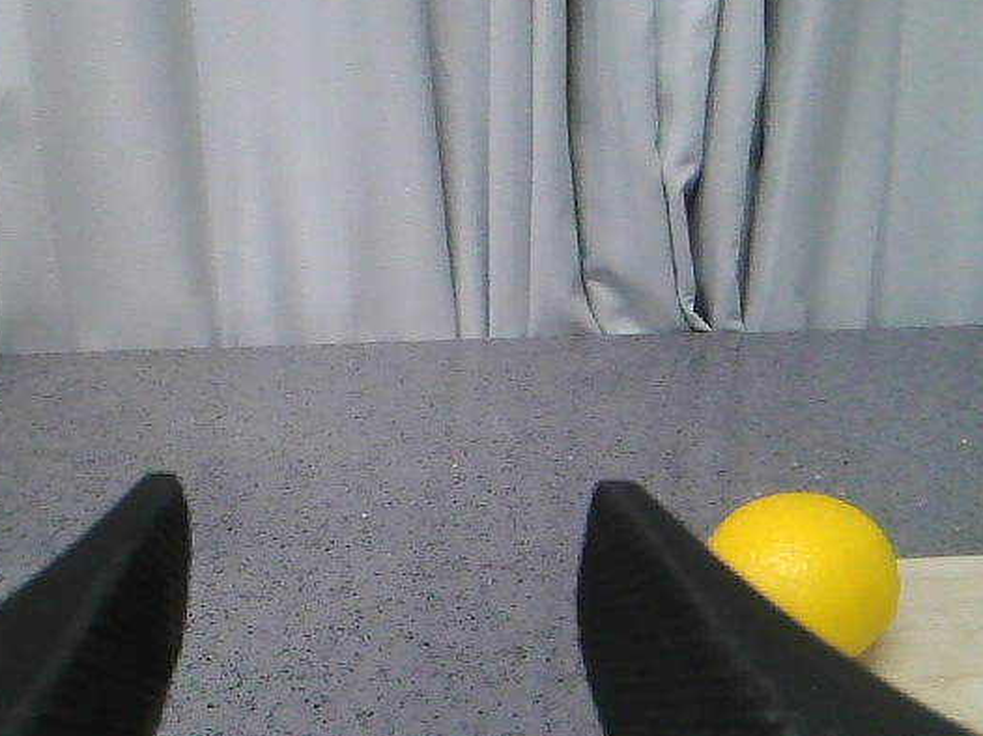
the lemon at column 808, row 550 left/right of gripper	Right
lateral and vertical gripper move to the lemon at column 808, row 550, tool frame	15.9 cm to the right, 14.6 cm down
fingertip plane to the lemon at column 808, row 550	19.1 cm
